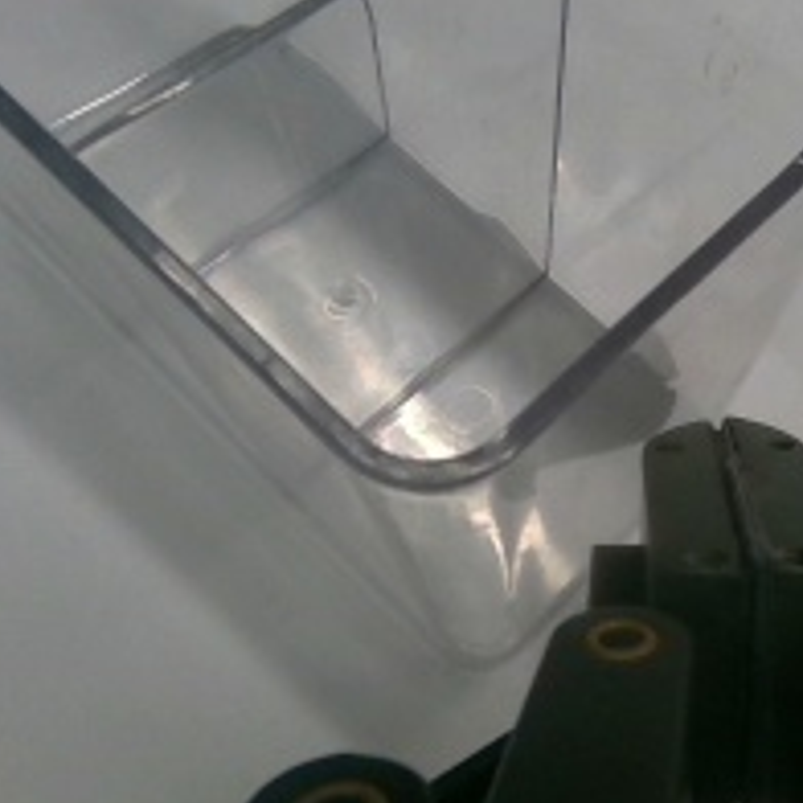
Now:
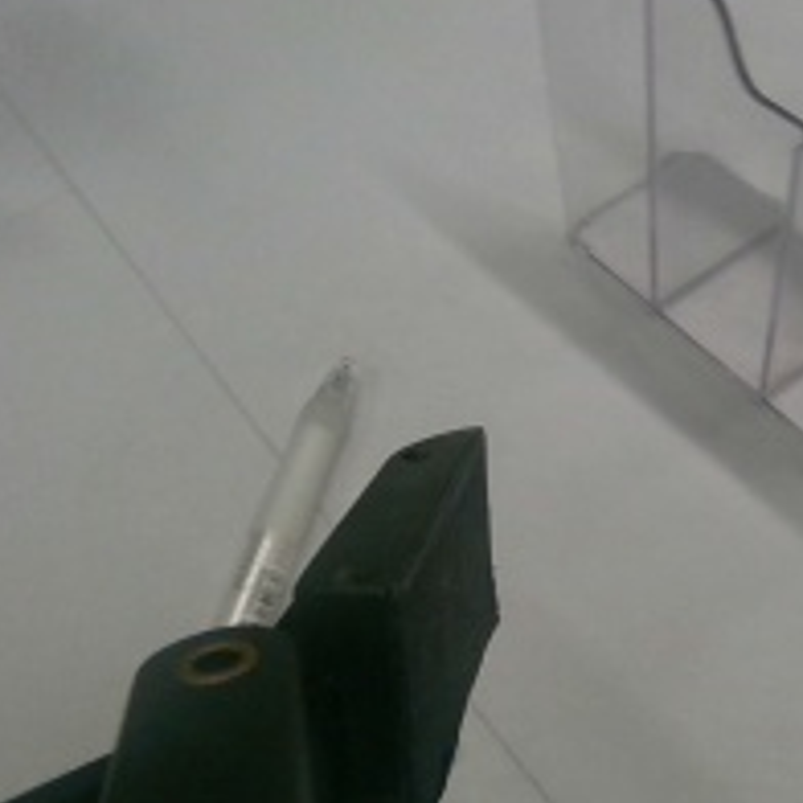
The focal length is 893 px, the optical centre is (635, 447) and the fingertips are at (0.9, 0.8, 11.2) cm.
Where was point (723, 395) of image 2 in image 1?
[236, 482]
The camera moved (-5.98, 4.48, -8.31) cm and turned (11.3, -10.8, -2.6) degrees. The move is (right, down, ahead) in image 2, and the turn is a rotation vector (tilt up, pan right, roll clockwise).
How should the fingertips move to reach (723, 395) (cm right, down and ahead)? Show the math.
Match in image 1: (236, 482)
Lens distortion: small
With the camera's turn undone = (236, 482) rotated by (-11.3, 10.8, 2.6) degrees = (413, 641)
Parallax in x = 413 - 723 = -310 px
Pixels from centre = 413 - 635 = -222 px
Depth = (focal length × move right - pixels from centre × move ahead) / parallax = (893 × (-5.98) - (-222) × (-8.31)) / (-310) = (-5340.14 - 1844.82) / (-310) = -7184.96 / (-310) = 23.2 cm
Right of the camera = (x - centre x) × depth / focal length = (723 - 635) × 23.2 / 893 = 2.3 cm
Down from the camera = (y - centre y) × depth / focal length = (395 - 447) × 23.2 / 893 = -1.4 cm
From the fingertips = (right, down, depth) - fingertips = (2.3, -1.4, 23.2) - (0.9, 0.8, 11.2) = (1.4, -2.2, 12.0) cm
Between the fingers? no
